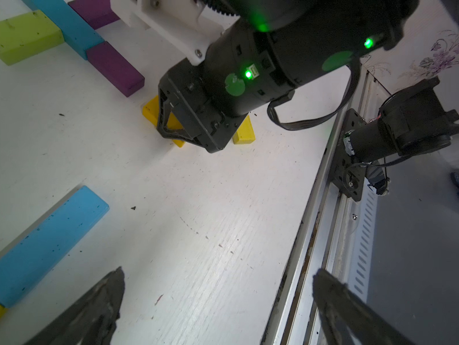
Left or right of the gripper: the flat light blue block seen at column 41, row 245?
Left.
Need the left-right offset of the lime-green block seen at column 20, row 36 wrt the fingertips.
Left 19.5 centimeters.
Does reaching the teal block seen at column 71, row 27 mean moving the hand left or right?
Left.
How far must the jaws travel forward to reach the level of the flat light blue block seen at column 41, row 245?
About 4.7 centimeters.
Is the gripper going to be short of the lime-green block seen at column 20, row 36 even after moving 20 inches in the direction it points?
No.
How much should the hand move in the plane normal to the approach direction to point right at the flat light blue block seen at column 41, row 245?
Left 13.7 centimeters, down 2.8 centimeters.
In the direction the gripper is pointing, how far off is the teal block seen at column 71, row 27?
About 19.8 centimeters.
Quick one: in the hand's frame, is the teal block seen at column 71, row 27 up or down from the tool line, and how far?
Up 12.4 centimeters.
